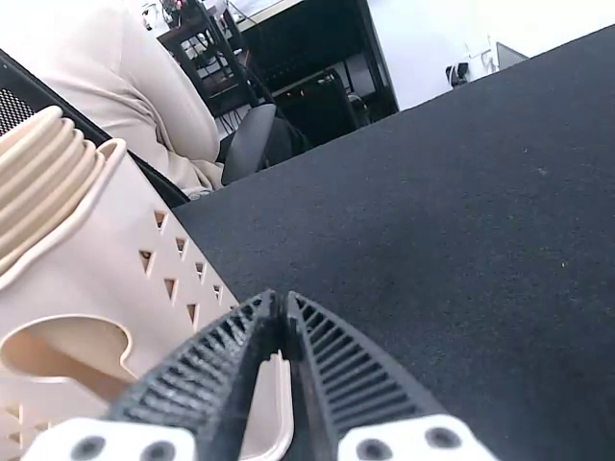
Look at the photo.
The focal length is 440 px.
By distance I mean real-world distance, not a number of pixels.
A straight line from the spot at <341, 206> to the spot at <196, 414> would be 26.6 cm long.
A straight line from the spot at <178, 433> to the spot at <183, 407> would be 1.0 cm long.
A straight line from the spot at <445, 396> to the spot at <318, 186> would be 20.7 cm long.
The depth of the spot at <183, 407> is 8.5 cm.
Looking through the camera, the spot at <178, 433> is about 7.5 cm away.
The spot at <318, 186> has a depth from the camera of 37.1 cm.
